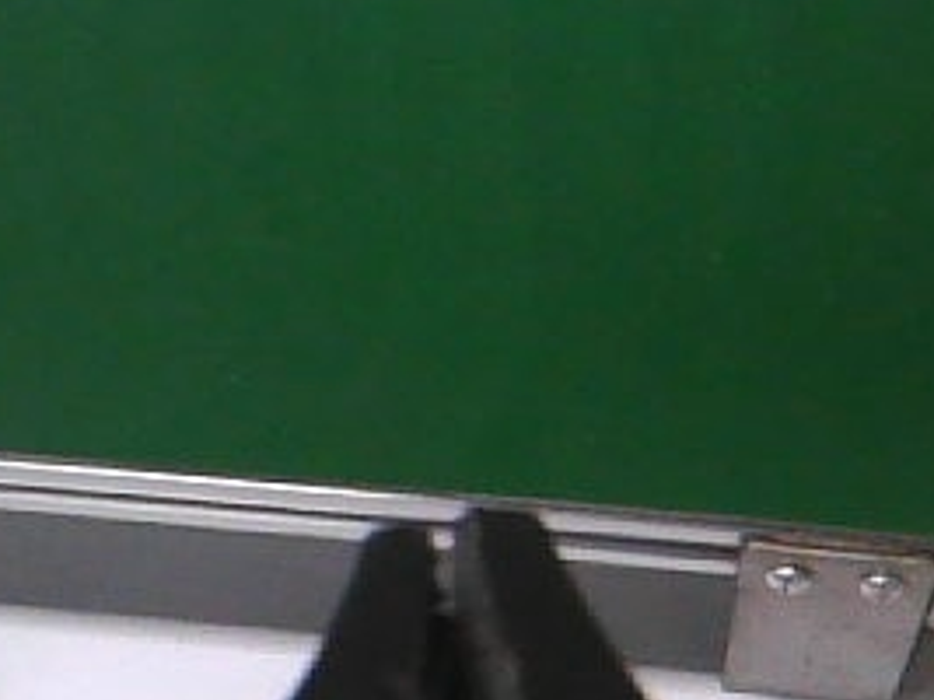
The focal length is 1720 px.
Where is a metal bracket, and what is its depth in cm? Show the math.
Location: (830, 617)
Endpoints: (735, 608), (919, 630)
Span in the image = sqrt((919 - 735)**2 + (630 - 608)**2) = 185 px
Actual span ~ 3.2 cm
Distance from the camera = focal length * actual span / span in the image = 1720 * 3.2 / 185 = 29.8 cm
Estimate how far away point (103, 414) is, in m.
0.316
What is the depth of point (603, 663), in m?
0.092
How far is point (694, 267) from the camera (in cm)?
32.5
